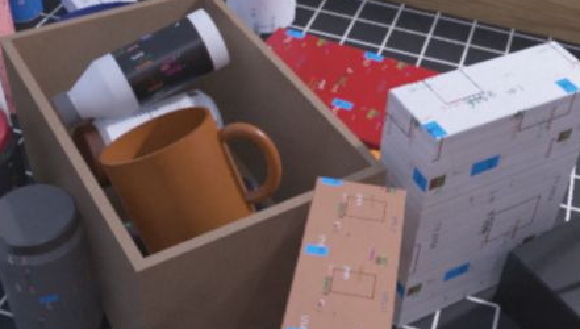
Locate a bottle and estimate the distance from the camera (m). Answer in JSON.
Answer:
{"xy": [145, 70], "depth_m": 0.681}

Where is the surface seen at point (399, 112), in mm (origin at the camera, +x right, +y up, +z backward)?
(81, 38, -584)

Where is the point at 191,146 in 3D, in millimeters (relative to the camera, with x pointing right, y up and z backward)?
(-71, 13, -586)

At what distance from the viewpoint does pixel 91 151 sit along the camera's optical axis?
68.9cm

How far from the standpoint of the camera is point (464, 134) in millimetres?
562

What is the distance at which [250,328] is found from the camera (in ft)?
2.08

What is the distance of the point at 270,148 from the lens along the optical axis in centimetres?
61.3

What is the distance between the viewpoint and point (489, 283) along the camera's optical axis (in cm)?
73.1

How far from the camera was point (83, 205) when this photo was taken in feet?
2.02

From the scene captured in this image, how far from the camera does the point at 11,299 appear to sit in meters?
0.63

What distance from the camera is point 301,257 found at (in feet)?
1.62
